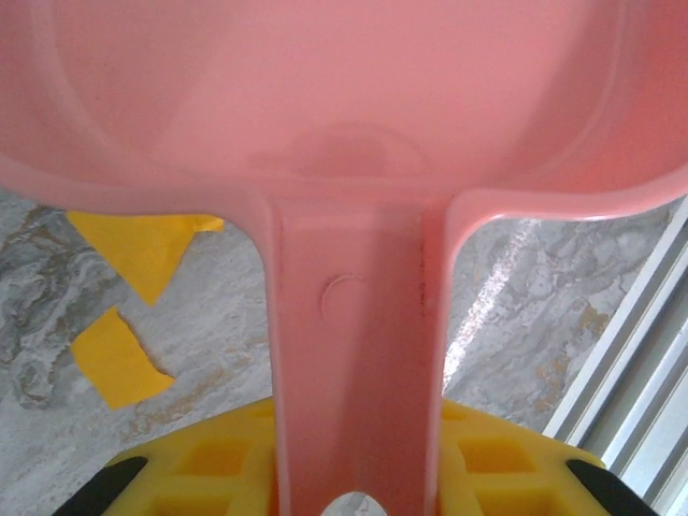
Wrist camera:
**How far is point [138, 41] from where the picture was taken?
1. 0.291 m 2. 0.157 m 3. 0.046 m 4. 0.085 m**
4.

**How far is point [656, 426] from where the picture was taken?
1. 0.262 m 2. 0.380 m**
1.

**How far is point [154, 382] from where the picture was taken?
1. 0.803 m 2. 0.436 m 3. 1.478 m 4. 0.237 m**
4.

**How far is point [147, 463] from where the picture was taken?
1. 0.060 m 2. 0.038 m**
1.

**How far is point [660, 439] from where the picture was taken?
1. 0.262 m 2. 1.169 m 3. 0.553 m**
1.

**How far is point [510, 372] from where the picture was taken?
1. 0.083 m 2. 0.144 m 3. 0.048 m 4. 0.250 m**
4.

